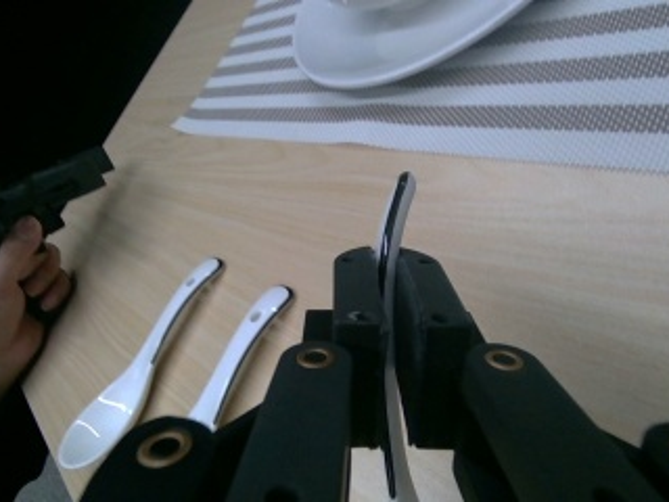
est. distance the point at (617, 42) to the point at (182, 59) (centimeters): 42.4
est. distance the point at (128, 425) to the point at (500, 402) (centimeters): 23.4
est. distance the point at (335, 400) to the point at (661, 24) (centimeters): 18.8
